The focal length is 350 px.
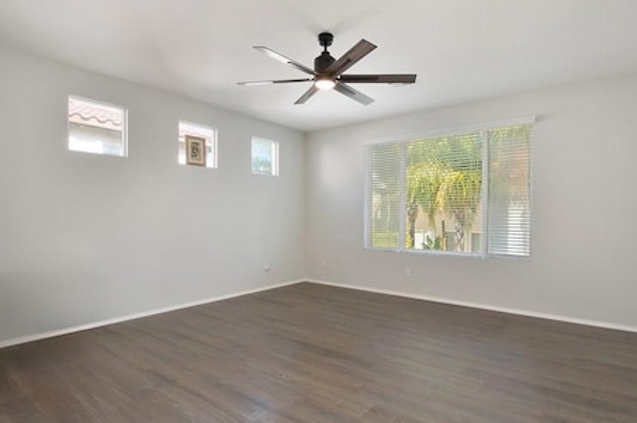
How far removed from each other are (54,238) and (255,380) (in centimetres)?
271

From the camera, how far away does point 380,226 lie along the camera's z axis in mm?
5849

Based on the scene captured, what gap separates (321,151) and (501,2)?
4.21 m

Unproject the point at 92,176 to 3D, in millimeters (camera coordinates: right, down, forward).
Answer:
(-2523, -388, 4042)

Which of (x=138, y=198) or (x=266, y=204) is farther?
(x=266, y=204)

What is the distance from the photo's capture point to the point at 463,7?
2.67 meters

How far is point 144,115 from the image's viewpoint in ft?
14.7

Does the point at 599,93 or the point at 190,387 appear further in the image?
the point at 599,93

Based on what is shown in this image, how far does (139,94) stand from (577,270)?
222 inches

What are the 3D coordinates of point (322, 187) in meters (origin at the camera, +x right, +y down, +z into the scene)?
(0.09, -0.43, 6.55)

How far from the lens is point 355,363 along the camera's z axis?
300 centimetres

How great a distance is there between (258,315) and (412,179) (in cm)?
305

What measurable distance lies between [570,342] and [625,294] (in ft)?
3.26

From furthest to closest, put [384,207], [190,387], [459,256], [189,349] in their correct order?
[384,207] > [459,256] > [189,349] > [190,387]

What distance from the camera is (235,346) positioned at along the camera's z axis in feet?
11.2

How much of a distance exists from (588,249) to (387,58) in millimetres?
3156

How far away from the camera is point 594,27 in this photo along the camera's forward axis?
2896mm

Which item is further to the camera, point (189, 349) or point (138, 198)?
point (138, 198)

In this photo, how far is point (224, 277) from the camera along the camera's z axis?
5.36 m

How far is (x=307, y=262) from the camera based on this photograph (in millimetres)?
6799

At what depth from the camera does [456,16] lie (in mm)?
2776

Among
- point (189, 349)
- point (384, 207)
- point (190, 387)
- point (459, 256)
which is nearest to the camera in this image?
point (190, 387)

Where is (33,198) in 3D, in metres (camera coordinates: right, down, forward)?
(-2.86, -0.12, 3.64)
